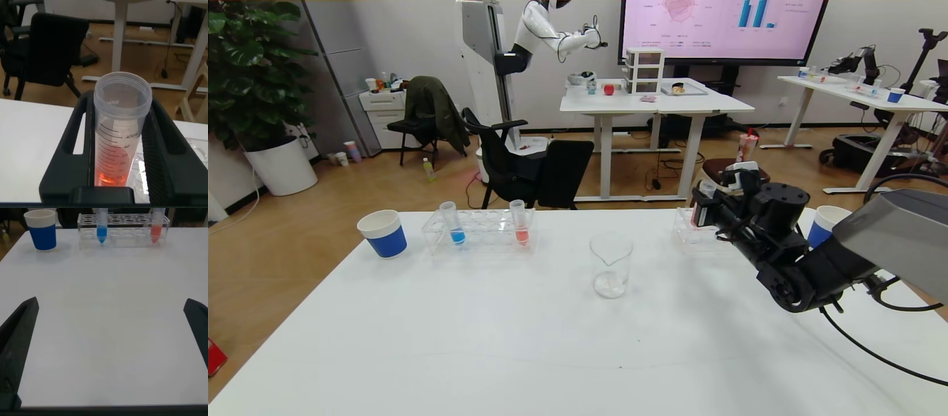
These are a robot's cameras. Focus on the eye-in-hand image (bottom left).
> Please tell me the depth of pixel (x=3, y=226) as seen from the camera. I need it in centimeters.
268 centimeters
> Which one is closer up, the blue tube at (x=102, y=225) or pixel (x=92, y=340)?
pixel (x=92, y=340)
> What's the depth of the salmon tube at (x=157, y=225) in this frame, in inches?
19 inches
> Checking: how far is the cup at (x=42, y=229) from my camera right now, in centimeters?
45 centimeters
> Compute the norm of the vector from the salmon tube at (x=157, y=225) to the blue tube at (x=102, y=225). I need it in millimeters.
144 millimeters
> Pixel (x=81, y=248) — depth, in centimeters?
51 centimeters
